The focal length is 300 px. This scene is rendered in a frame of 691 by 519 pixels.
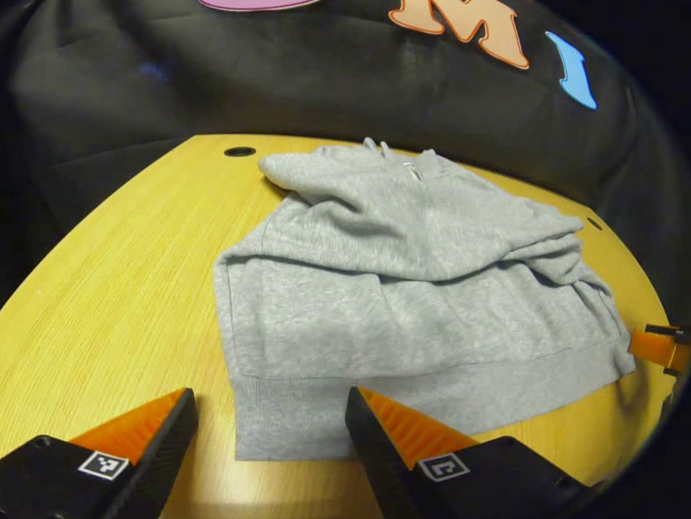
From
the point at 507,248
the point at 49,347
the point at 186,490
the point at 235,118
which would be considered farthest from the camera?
the point at 235,118

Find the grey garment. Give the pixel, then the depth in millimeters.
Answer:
(409, 311), 200 millimeters

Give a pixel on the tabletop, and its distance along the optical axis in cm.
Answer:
[101,311], 15.4 cm

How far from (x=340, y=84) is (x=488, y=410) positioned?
0.60 meters

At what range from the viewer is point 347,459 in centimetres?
11.7

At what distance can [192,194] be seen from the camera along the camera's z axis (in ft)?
1.02

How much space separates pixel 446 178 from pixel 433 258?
23.6 cm

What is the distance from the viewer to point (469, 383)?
0.16 metres

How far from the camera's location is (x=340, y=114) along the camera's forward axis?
20.95 inches

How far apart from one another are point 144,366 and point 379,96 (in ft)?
2.03

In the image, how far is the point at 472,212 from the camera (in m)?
0.33

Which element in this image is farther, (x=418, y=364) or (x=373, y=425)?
(x=418, y=364)

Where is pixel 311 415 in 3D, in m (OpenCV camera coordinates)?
(-0.013, 0.092, 0.132)

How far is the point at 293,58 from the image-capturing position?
43.3cm

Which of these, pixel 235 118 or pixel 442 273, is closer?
pixel 442 273

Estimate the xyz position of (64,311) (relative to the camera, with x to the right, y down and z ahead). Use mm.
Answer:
(-213, 43, 142)

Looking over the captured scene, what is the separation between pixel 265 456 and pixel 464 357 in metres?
0.14

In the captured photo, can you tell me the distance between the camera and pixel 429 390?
0.15m

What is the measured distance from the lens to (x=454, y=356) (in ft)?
0.57
